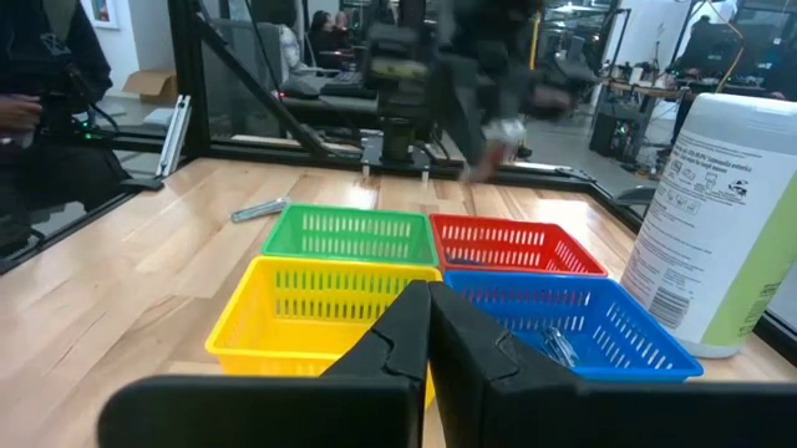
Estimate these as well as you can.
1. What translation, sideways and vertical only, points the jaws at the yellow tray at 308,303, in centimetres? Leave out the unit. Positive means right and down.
-8.4, 12.4
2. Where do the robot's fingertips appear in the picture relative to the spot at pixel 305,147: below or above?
below
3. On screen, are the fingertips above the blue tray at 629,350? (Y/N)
Y
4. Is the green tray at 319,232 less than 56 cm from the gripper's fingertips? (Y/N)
Y
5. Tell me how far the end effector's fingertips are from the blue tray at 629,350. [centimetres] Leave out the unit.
26.9
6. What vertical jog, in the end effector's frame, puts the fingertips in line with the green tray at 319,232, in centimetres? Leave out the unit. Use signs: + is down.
10.4
